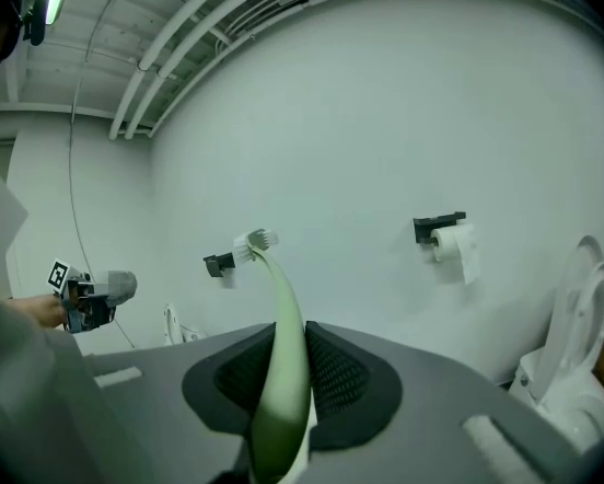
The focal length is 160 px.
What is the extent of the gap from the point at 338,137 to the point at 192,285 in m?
1.438

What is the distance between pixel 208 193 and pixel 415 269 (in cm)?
119.7

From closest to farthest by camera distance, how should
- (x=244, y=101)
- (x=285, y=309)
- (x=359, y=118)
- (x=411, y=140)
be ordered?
(x=285, y=309)
(x=411, y=140)
(x=359, y=118)
(x=244, y=101)

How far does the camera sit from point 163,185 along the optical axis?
1228 millimetres

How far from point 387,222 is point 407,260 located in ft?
0.544

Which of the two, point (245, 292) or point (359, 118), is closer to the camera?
point (359, 118)

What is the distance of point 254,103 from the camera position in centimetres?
74.7

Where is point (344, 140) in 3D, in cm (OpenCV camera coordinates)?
(17.5, -41.9, 61.1)

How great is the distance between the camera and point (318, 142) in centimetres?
65.2

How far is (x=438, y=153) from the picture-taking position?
47.5cm

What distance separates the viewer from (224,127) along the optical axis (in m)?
0.849

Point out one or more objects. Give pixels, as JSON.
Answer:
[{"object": "handle", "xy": [281, 369]}]

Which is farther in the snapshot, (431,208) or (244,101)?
(244,101)

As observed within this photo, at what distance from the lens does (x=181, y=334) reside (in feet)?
2.787

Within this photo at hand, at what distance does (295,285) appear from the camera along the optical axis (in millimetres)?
794

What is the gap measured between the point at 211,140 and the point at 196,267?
911mm

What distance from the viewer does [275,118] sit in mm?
715

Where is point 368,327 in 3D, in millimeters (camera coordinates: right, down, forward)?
(300, 389, 673)
